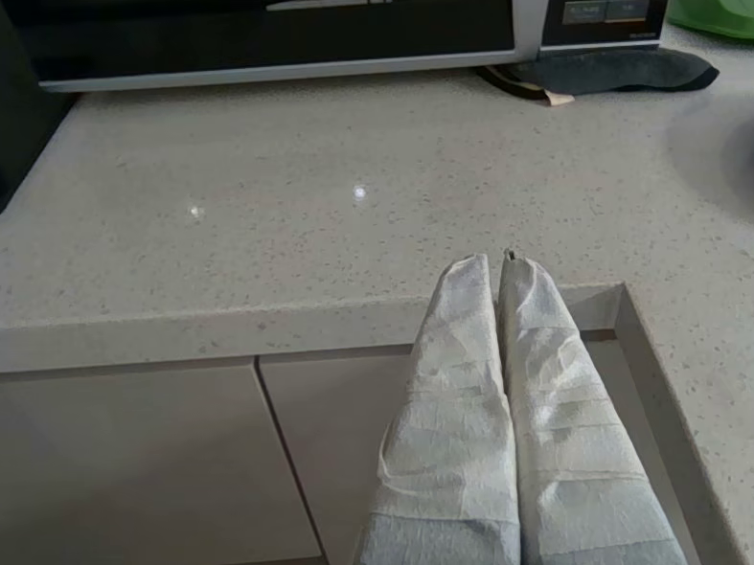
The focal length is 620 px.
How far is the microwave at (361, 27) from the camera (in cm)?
45.5
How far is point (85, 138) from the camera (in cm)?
47.3
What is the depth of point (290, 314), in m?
0.337
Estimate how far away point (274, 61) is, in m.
0.465
